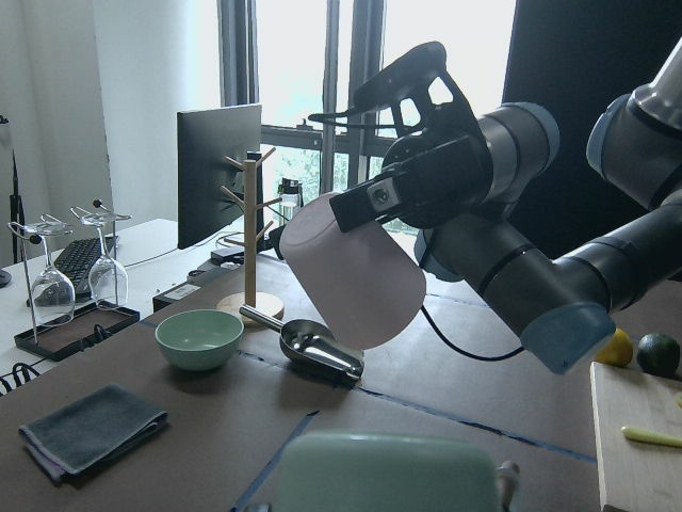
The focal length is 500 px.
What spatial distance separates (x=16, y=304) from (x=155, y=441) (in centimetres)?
76.0

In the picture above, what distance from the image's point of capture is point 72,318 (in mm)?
1075

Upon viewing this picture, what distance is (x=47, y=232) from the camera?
3.021ft

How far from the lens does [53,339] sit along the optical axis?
993mm

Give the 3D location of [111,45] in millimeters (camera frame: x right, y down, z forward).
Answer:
(-1060, -984, 2277)

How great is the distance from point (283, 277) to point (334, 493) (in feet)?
3.47

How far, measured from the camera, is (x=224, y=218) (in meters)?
1.39

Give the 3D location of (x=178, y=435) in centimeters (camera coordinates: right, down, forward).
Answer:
(-20.9, 22.6, 63.5)

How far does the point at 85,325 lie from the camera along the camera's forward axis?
3.466ft

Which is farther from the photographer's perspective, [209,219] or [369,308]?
[209,219]

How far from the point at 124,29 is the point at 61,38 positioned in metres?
0.28

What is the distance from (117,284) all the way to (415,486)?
1102mm

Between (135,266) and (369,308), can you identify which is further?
(135,266)

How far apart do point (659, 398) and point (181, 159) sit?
1023 millimetres

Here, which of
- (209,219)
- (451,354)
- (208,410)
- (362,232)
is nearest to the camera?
(362,232)

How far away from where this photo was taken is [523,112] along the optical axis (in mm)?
455

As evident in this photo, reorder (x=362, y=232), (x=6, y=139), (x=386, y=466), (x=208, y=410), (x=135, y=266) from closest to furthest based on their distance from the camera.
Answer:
1. (x=386, y=466)
2. (x=362, y=232)
3. (x=208, y=410)
4. (x=135, y=266)
5. (x=6, y=139)

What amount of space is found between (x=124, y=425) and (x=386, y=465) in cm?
62.2

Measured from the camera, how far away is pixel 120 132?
7.954 ft

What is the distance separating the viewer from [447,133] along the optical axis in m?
0.41

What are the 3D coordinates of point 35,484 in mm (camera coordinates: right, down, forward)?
(-339, 250, 546)

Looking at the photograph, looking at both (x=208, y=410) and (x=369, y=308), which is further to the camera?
(x=208, y=410)

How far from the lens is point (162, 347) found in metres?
0.74
